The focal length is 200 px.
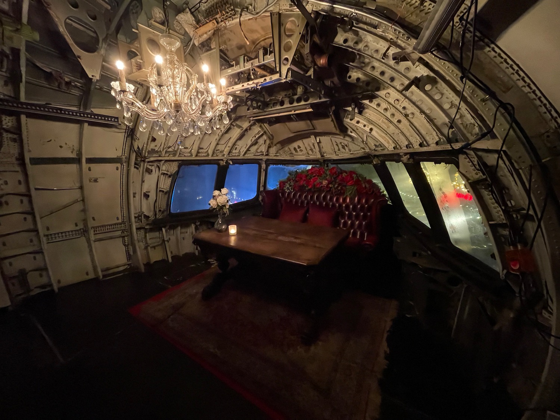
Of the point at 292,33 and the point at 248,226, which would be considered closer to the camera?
the point at 292,33

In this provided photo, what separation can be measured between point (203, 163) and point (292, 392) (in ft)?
15.2

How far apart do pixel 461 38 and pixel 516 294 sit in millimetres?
2641

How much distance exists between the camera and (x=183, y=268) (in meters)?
4.34

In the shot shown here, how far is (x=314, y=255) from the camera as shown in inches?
94.8

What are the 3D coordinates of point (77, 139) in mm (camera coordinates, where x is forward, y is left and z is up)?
(3346, 3301, 1146)

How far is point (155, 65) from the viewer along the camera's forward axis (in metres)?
2.37

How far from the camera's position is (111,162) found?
372 cm

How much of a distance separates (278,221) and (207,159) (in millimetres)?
2490

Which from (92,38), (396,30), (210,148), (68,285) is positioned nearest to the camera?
(396,30)

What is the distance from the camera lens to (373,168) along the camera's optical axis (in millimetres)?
4793

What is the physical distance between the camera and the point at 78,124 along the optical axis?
3.26 m

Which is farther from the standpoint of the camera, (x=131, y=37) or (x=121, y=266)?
(x=121, y=266)

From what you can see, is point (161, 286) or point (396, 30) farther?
point (161, 286)

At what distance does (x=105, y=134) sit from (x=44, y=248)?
6.76ft

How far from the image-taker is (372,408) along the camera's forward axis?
183cm

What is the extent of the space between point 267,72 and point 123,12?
6.40ft

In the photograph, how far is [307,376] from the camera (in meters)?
2.12

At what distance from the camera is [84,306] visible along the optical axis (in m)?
3.12

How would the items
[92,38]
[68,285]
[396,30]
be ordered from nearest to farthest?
[396,30], [92,38], [68,285]

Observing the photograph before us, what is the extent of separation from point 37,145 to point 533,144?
19.5ft

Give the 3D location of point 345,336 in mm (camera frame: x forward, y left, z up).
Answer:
(2584, -826, -1601)

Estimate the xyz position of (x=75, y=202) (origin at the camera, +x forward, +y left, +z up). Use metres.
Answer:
(3.54, 3.54, 0.12)
